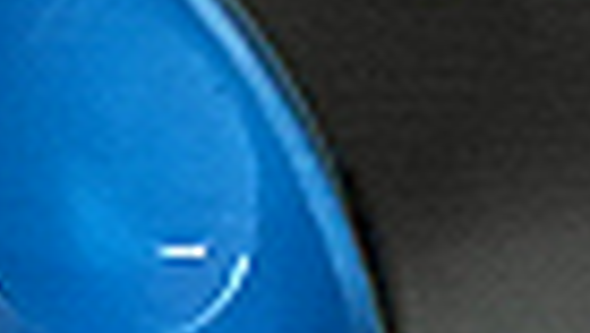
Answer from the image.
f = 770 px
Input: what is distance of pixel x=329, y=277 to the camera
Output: Roughly 12.2 centimetres.
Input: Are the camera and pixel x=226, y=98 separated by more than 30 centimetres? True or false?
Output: False
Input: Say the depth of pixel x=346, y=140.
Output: Somewhere near 44.2 centimetres.
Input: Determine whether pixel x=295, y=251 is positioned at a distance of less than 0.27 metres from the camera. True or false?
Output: True
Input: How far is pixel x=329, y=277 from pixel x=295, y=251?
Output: Around 2.4 centimetres, point to point.
